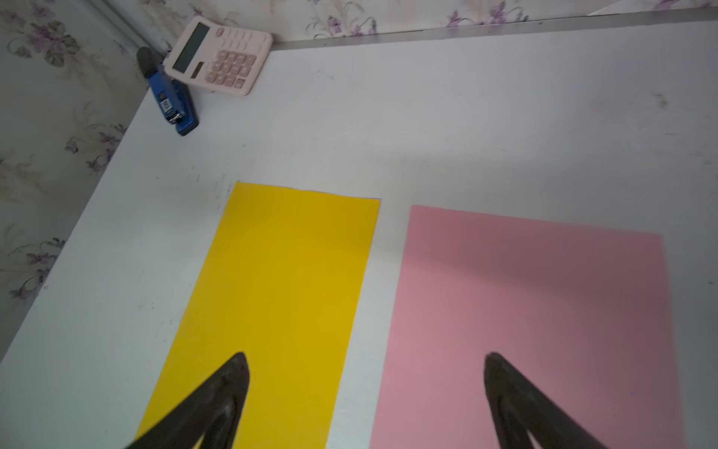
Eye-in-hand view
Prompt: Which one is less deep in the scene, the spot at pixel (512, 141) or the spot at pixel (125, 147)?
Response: The spot at pixel (512, 141) and the spot at pixel (125, 147) differ in depth, and the closer of them is the spot at pixel (512, 141).

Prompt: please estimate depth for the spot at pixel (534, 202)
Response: The camera is separated from the spot at pixel (534, 202) by 24.8 cm.

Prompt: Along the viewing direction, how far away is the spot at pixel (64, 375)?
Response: The estimated depth of the spot at pixel (64, 375) from the camera is 31.7 cm.

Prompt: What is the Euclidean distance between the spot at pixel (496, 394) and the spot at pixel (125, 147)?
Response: The spot at pixel (125, 147) lies at a distance from the spot at pixel (496, 394) of about 61.1 cm.

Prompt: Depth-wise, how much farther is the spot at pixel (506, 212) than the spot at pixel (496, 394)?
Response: The spot at pixel (506, 212) is more remote from the camera than the spot at pixel (496, 394) by 16.6 cm.

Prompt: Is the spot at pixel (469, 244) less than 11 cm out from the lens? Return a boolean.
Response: False

